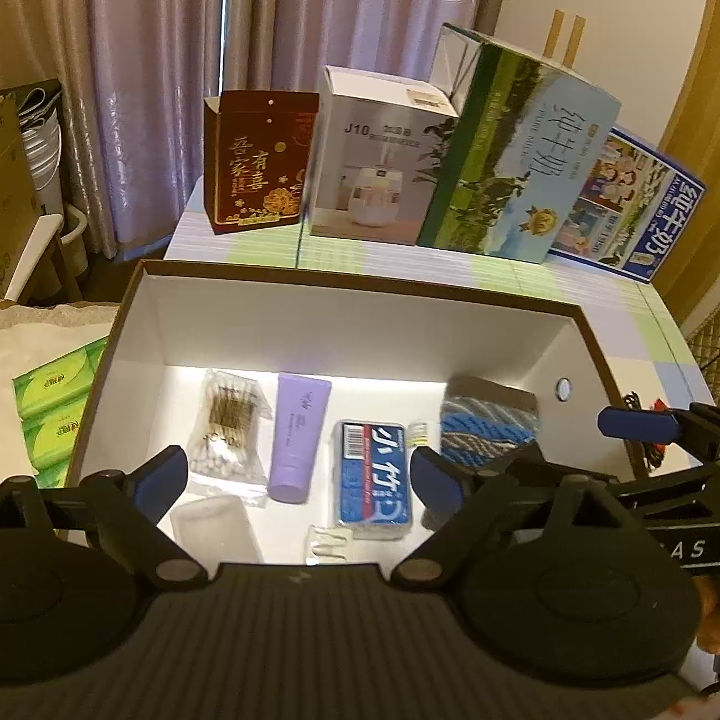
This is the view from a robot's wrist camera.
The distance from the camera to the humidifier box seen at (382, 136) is 0.375 m.
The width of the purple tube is 0.032 m.
